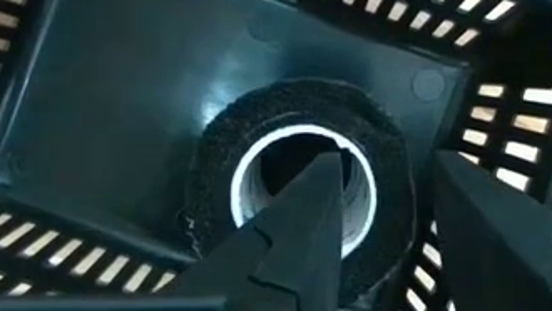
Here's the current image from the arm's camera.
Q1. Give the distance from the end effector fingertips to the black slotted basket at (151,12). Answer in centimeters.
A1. approx. 10.0 centimeters

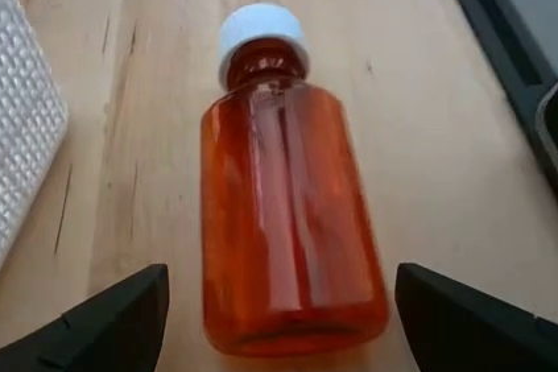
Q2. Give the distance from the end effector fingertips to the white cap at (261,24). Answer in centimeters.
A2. approx. 7.4 centimeters

